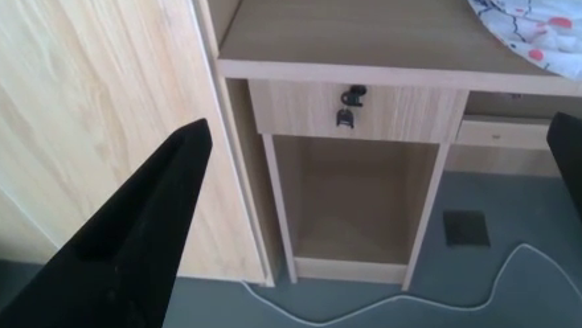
Which of these is closer to the viewer: the spot at pixel 189,98 or the spot at pixel 540,210? the spot at pixel 189,98
does the spot at pixel 187,315 exceed 29 in in distance from the camera
Return a boolean. true
How far off is the spot at pixel 87,203 from whoever took this picture? about 33.4 in
From the camera's point of view, is the spot at pixel 204,323 more than 30 in away? Return a boolean. true
